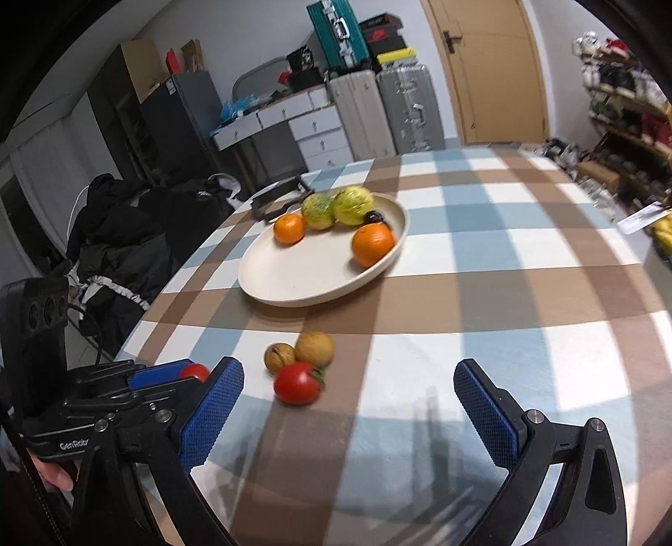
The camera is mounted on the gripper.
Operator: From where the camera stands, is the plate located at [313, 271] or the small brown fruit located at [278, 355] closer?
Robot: small brown fruit
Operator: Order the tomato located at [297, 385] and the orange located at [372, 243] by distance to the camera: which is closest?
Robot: tomato
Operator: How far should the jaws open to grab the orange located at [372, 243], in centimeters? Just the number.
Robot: 4.0
